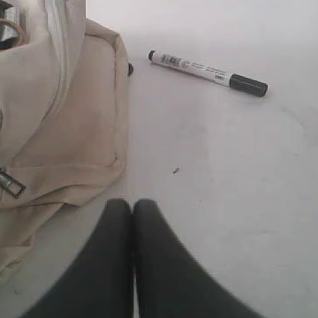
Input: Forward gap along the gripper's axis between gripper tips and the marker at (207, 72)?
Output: 33.1 cm
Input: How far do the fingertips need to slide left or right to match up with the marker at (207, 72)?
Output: right 8.8 cm
